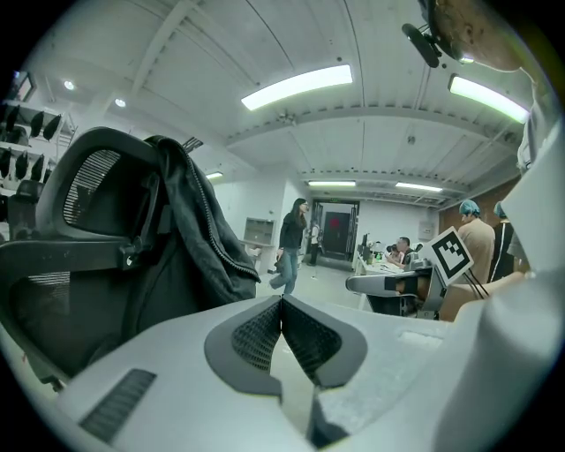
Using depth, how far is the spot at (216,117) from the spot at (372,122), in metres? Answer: 2.803 metres
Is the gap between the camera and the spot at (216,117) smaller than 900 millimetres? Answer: Nope
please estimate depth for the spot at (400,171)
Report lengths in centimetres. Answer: 277.4 centimetres
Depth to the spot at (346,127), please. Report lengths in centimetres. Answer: 194.2 centimetres
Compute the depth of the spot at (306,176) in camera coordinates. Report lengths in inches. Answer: 163.4 inches
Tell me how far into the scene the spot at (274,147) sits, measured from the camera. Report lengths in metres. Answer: 2.989 metres
